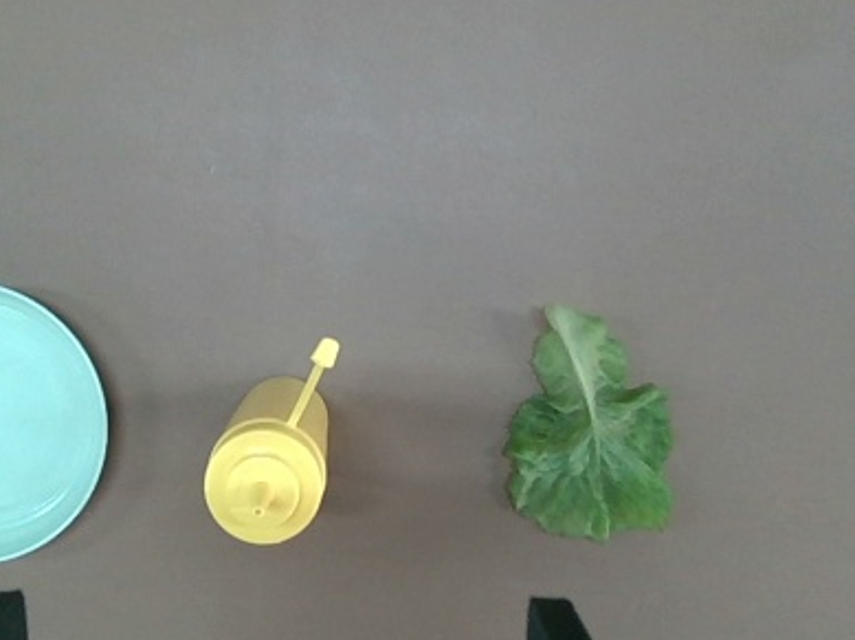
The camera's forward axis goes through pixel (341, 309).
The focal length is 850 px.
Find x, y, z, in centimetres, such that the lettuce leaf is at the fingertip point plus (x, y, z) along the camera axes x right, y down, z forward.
(17.7, 3.4, 41.1)
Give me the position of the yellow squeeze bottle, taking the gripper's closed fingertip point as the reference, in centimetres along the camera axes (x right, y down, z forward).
(-2.8, 2.7, 26.7)
